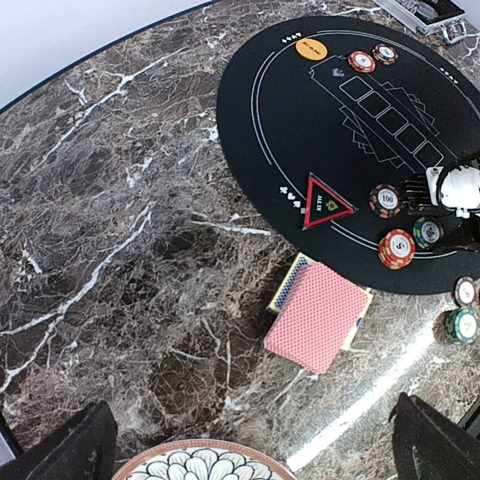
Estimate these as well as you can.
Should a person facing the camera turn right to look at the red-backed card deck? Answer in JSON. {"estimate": "no"}
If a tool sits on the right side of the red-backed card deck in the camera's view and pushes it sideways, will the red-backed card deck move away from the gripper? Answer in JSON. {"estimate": "no"}
